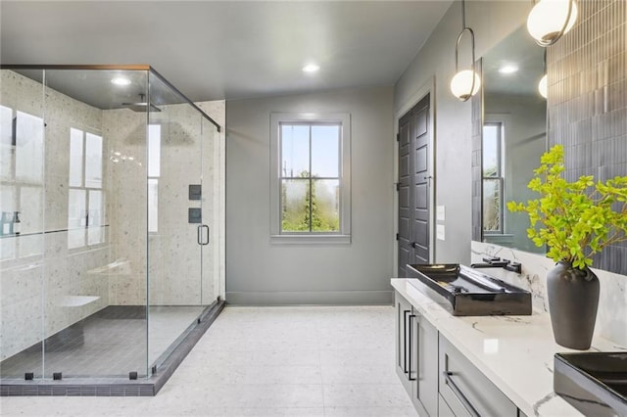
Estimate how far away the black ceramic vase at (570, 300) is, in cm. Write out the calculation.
Edge pixels: (570, 262), (562, 347)
Actual size ≈ 28.9 cm
Apparent size = √((570 − 562)² + (347 − 262)²) = 85 px
Focal length ≈ 330 px
Distance from the camera = focal length × actual size ÷ apparent size = 330 × 28.9 ÷ 85 = 112.2 cm
